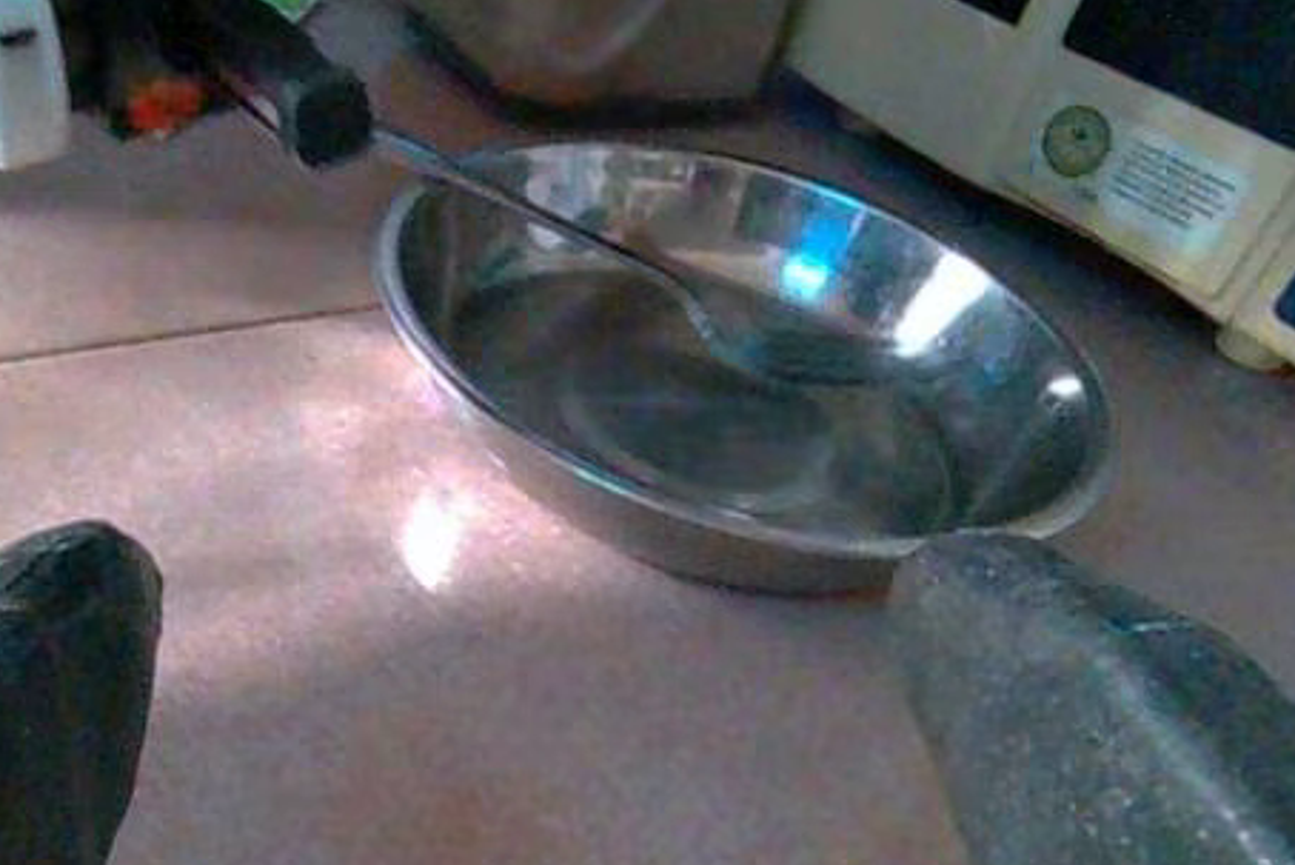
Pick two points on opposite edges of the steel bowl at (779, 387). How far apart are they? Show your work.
True size: about 15.2 cm
Edge pixels: (378, 260), (1101, 490)
Size in the image = sqrt((1101 - 378)^2 + (490 - 260)^2) = 759 px
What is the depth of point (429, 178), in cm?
27.0
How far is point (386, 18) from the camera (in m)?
0.44
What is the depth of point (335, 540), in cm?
22.6
